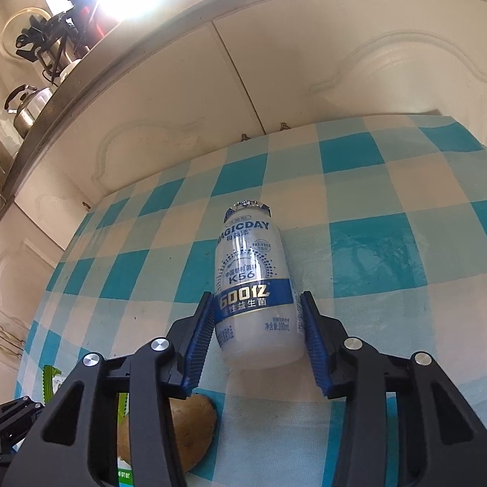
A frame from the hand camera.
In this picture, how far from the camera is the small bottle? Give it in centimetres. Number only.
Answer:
10.4
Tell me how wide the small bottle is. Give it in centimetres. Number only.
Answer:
3.7
